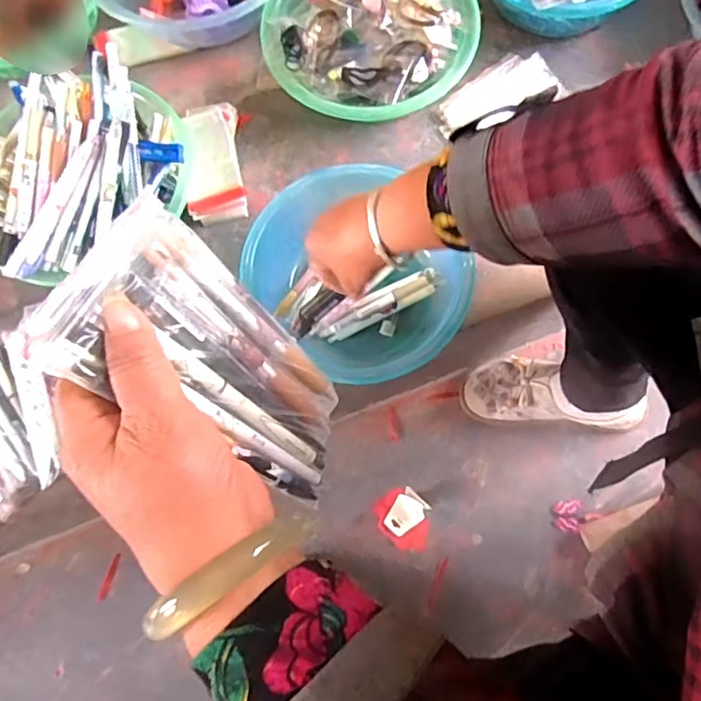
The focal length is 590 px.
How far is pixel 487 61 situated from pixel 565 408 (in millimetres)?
439

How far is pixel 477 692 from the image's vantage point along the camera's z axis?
0.24 metres

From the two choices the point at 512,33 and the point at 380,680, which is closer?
the point at 380,680

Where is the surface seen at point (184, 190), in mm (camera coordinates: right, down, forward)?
(-177, -175, 669)

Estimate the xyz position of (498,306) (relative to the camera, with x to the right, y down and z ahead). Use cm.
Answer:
(16.6, -4.9, 63.6)

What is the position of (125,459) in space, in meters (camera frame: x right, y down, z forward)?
(-0.084, 0.041, 0.234)

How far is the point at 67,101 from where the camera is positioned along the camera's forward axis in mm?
603

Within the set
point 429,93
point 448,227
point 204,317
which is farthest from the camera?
point 429,93

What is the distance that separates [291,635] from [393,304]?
0.43 meters

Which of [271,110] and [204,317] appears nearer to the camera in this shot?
[204,317]

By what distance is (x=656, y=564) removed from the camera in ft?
1.13

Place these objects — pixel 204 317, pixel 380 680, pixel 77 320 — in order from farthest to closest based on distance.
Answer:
pixel 204 317 → pixel 77 320 → pixel 380 680

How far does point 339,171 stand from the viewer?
60.0 centimetres

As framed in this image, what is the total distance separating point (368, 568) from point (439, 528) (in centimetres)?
10.2

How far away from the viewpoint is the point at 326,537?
30.08 inches

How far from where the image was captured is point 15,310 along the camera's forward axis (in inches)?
27.56

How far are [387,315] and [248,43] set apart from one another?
0.40 meters

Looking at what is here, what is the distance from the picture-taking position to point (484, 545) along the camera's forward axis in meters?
0.73

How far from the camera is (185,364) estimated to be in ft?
0.92

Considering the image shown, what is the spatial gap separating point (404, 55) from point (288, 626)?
611 millimetres

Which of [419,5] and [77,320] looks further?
[419,5]

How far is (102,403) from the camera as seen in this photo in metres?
0.26
